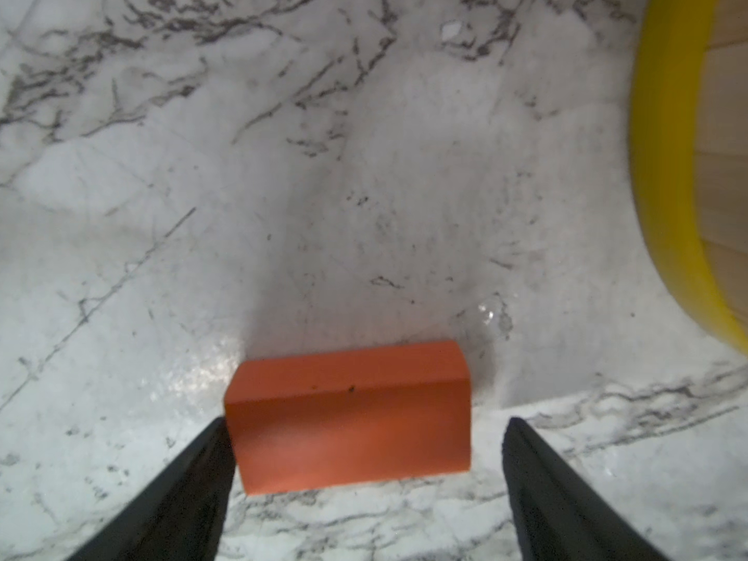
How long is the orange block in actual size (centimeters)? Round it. ~6 centimetres
